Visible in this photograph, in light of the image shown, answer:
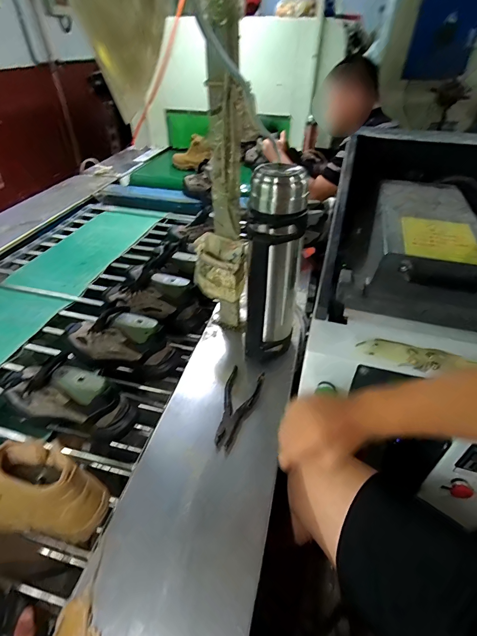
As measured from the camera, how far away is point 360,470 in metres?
0.60

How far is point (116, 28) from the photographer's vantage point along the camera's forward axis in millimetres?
215

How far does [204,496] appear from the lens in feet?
1.84

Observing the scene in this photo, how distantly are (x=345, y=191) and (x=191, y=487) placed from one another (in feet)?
2.35

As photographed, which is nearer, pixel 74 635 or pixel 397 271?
pixel 74 635

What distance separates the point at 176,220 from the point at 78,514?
1.33 m

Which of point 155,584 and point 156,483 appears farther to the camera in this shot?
point 156,483

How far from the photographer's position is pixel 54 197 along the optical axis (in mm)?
1647

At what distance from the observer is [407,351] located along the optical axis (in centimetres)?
60.5

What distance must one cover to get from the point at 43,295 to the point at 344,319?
3.004 feet

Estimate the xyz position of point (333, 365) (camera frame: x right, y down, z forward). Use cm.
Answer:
(17.2, 8.5, 60.9)

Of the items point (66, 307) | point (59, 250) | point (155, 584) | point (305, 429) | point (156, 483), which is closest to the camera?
point (305, 429)

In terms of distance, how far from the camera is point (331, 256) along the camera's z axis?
0.71 m

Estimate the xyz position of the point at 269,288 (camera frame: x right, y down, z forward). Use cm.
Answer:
(6.4, -6.1, 69.3)

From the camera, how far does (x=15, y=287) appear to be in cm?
109.4

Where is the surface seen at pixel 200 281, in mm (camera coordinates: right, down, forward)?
(-87, -84, 769)

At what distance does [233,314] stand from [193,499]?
434 mm

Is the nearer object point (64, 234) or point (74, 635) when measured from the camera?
point (74, 635)

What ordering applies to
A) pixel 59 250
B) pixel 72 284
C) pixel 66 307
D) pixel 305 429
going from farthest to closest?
1. pixel 59 250
2. pixel 72 284
3. pixel 66 307
4. pixel 305 429

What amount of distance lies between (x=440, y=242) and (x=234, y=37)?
49.3cm

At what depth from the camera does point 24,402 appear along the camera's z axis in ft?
2.15

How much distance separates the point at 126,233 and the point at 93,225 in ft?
0.60

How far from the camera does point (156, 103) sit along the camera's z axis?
2326 mm
